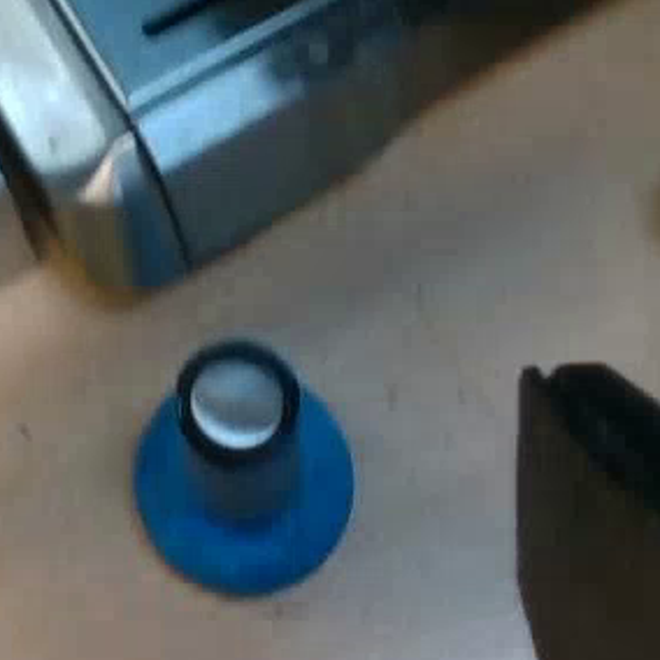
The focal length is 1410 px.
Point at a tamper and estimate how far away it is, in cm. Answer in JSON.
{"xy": [242, 477], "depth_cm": 26.4}
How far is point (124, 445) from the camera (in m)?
0.31
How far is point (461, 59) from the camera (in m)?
0.32
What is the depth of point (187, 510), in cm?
29.9
